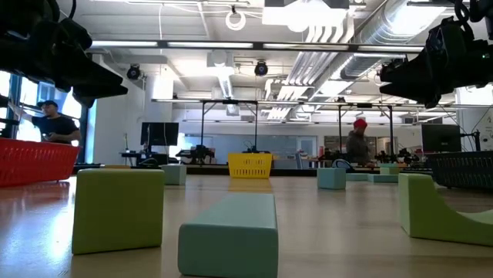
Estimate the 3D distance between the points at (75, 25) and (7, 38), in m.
0.10
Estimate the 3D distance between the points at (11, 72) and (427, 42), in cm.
70.0
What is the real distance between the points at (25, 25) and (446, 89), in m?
0.69
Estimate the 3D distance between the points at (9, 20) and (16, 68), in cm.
7.5
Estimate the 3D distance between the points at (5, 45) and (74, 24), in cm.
9.8
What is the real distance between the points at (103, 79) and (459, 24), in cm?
55.9
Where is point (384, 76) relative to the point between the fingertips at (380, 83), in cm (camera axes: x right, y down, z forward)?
-0.6, -0.7, -2.4
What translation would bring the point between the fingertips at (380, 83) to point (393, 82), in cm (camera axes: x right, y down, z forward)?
0.5, 0.4, -3.0
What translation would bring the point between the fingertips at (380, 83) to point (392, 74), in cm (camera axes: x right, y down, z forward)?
0.2, -0.9, -3.2
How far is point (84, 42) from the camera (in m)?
0.44
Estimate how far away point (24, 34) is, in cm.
40.4
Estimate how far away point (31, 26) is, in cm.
40.2
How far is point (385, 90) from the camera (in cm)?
46.8
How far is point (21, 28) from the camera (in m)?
0.40
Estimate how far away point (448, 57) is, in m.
0.34
